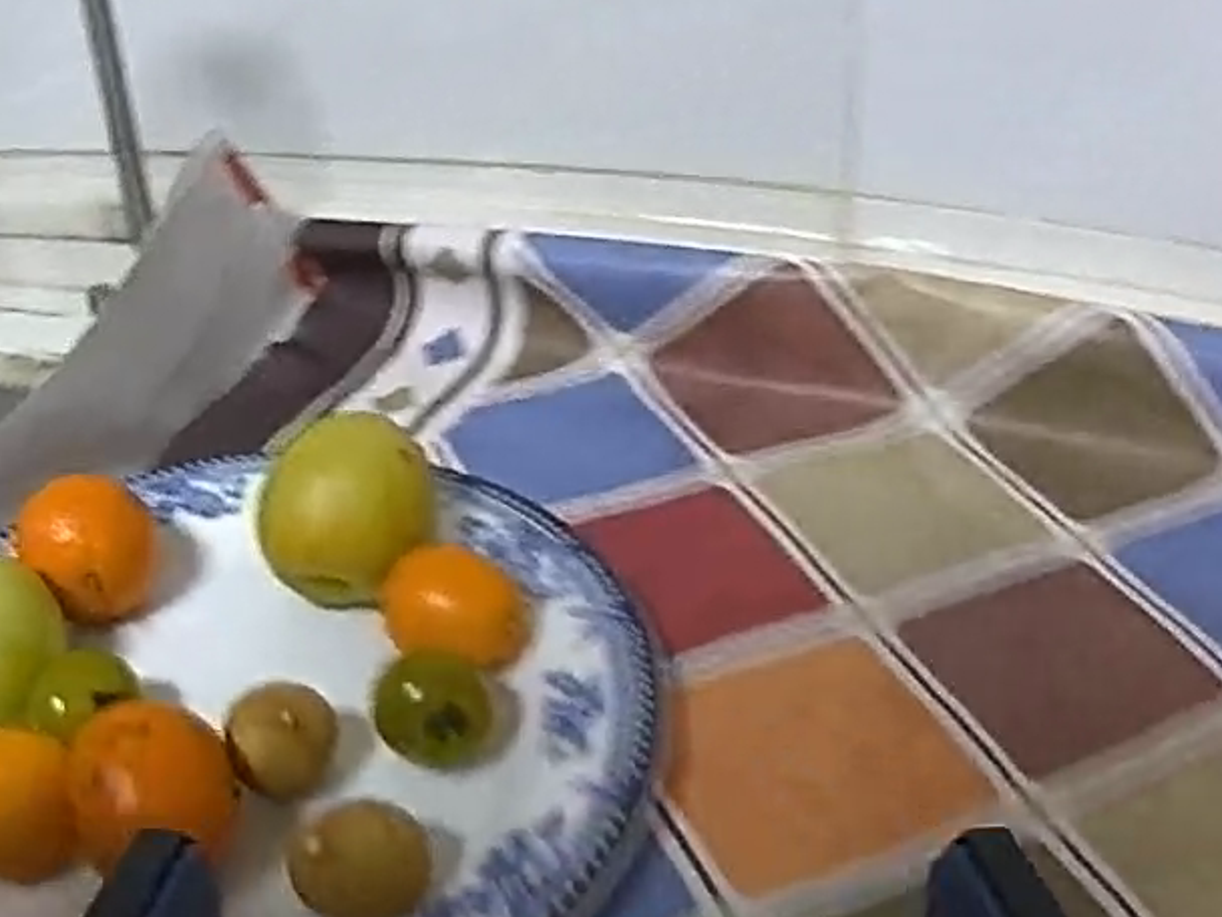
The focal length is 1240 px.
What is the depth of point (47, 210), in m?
0.52
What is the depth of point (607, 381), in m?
0.43
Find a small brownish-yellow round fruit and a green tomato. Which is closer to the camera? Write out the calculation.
Small brownish-yellow round fruit: at (358, 861), depth ≈ 23.8 cm
Green tomato: at (427, 706), depth ≈ 27.7 cm
Compare the depths: 23.8 < 27.7
Closer to the camera: small brownish-yellow round fruit
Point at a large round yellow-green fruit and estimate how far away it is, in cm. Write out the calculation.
Location: (348, 489)
Endpoints: (281, 579), (407, 435)
Size in the image = √((407 − 281)² + (579 − 435)²) = 191 px
True size ≈ 5.0 cm
Depth = focal length × true size / size in the image = 1240 × 5.0 / 191 = 32.5 cm
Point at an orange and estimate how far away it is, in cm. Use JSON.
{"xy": [91, 543], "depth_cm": 31.4}
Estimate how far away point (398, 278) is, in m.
0.46
